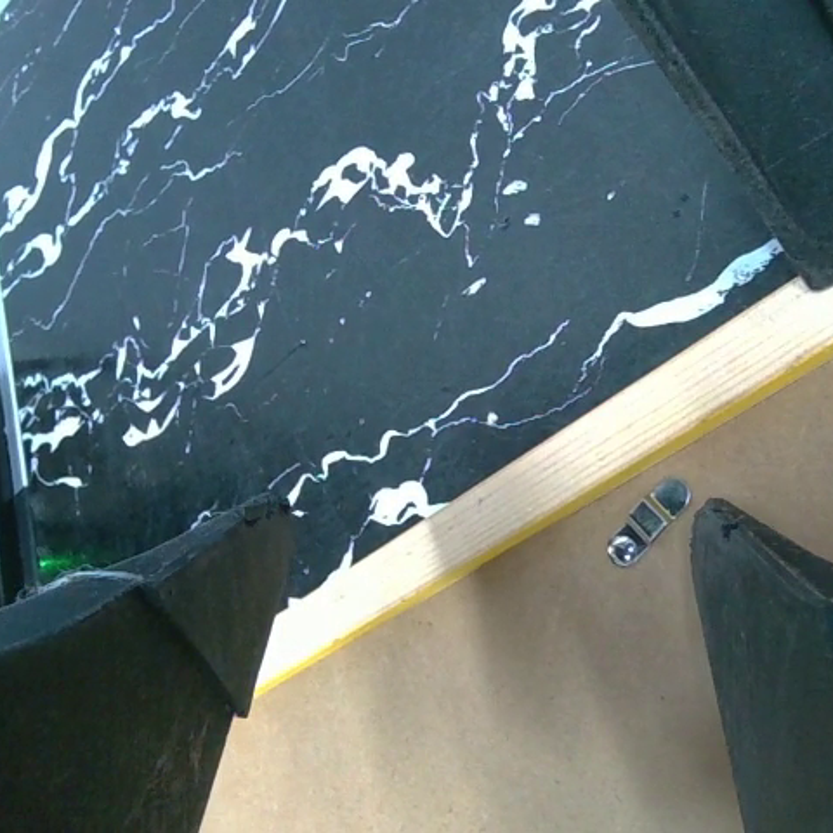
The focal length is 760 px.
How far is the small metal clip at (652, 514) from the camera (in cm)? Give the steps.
Physical span ≈ 2.4 cm
Edge pixels: (611, 561), (683, 481)
Span in pixels = √((683 − 611)² + (561 − 481)²) = 108 px
Distance from the camera = focal length × physical span ÷ span in pixels = 760 × 2.4 ÷ 108 = 16.9 cm
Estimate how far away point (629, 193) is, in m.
0.185
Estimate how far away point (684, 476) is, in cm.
15.9
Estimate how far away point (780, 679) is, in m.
0.100
